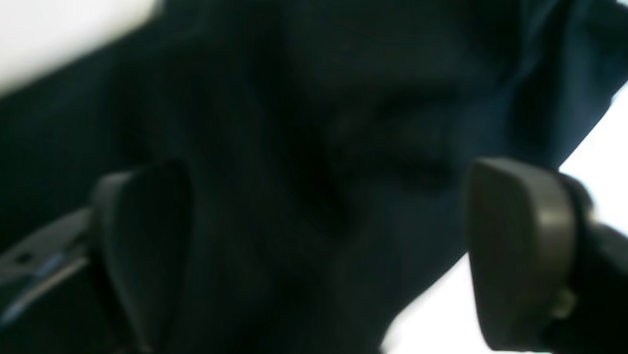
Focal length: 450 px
Operator: Of the point at (121, 141) and the point at (578, 73), which has the smaller depth?
Robot: The point at (121, 141)
Operator: Say how far the point at (385, 234) is from the point at (339, 77). A rough figure will do.
Robot: 3 inches
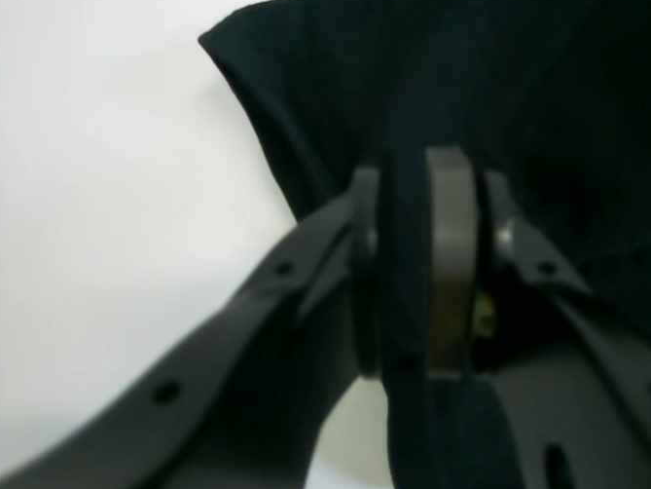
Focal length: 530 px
Operator: Of the point at (180, 315) and the point at (374, 409), which has the smaller depth?
Robot: The point at (374, 409)
Operator: Say how far the point at (364, 13) is from the point at (589, 184). A rough figure will do.
Robot: 4 inches
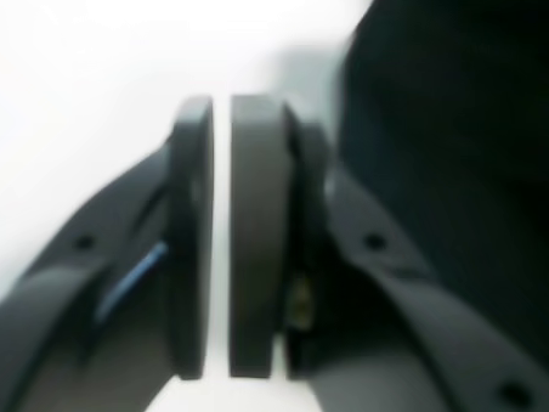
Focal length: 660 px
Operator: Of the point at (380, 362) and the point at (72, 77), which has the smaller depth?
Robot: The point at (380, 362)
Operator: Say how far the point at (419, 131) is from the point at (72, 77). A rough figure will do.
Robot: 4 inches
